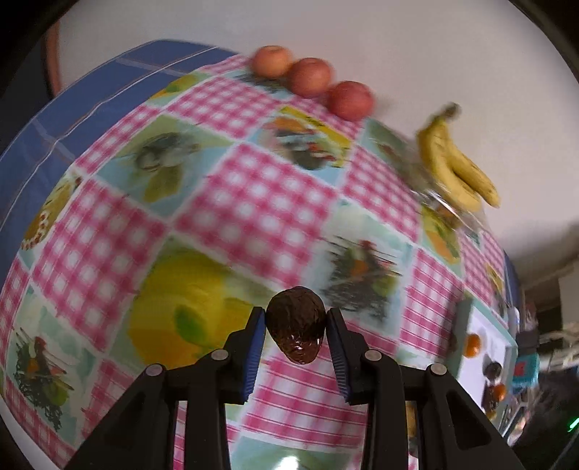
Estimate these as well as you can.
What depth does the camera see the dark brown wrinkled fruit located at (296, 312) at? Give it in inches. That's 4.3 in.
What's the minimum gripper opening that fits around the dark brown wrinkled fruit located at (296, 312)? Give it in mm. About 32 mm across.
